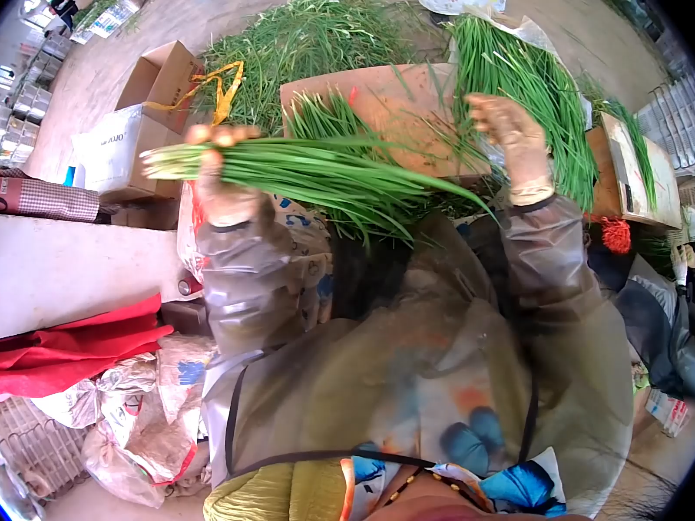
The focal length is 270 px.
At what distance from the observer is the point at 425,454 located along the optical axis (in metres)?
0.146

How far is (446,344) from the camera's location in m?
0.296

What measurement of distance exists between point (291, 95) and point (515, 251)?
26.15 inches

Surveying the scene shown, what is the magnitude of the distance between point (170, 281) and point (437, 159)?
0.949m

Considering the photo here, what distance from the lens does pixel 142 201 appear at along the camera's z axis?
91.0 centimetres

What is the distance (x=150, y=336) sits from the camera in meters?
0.691

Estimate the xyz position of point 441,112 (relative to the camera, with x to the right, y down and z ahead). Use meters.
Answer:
(0.249, -0.386, 0.589)

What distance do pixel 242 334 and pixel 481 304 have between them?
309 millimetres

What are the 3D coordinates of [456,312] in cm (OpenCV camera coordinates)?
(17.3, 8.1, 39.2)

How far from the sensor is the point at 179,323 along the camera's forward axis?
3.168 feet

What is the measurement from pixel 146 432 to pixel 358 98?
5.038 feet

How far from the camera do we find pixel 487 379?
21.3cm

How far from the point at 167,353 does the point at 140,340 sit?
0.173 metres

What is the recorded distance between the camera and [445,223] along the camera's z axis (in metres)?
0.673

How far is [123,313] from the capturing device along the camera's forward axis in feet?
1.955

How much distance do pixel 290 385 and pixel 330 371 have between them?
58 millimetres

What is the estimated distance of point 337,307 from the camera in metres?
0.479

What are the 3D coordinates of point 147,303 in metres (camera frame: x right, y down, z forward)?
(-0.661, 0.142, 0.692)
